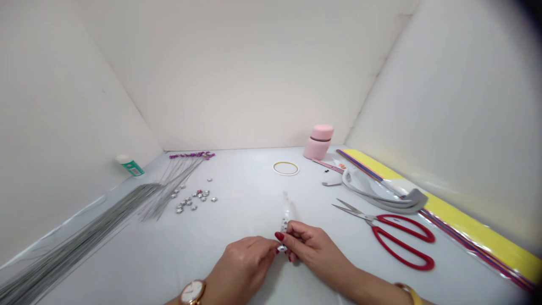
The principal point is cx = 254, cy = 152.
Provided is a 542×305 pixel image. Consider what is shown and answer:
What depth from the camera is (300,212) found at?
1.005ft

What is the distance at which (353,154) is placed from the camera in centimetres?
101.3

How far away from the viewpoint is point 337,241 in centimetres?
25.5

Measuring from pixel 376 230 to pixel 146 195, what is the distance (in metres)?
0.538

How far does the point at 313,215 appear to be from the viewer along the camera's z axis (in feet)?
0.982

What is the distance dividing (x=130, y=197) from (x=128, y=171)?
0.329 ft

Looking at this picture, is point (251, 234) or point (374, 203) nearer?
point (251, 234)

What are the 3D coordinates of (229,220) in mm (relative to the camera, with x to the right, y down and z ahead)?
(-55, 197, 286)

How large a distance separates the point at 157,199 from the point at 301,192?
0.375m

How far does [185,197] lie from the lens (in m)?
0.340

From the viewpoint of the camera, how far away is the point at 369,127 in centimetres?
50.3

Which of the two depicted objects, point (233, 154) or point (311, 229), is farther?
point (233, 154)

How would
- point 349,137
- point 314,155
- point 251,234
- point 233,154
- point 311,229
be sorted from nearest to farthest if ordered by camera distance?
1. point 311,229
2. point 251,234
3. point 314,155
4. point 233,154
5. point 349,137

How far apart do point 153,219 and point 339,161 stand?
59.0 cm

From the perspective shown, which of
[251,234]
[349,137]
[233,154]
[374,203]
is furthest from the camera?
[349,137]

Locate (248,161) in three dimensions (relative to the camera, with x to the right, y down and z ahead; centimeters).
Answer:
(-2.3, 4.3, 49.4)

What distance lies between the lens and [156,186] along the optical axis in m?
0.375

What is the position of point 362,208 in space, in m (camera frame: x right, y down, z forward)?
(0.255, 0.176, 0.312)

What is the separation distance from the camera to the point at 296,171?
0.438 m

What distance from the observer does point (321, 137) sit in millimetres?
441

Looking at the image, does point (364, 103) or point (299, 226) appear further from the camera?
point (364, 103)

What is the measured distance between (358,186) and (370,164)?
761mm

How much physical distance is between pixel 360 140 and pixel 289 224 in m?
0.550
